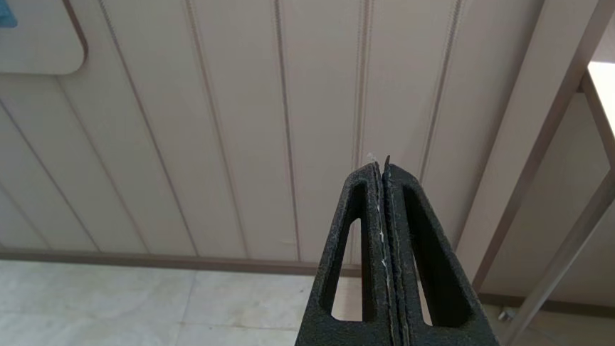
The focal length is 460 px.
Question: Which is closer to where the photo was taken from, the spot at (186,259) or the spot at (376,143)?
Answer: spot at (376,143)

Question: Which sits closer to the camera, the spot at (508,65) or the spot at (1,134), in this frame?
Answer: spot at (508,65)

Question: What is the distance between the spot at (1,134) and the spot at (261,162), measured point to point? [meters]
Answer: 0.472

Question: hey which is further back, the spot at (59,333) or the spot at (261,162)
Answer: spot at (59,333)

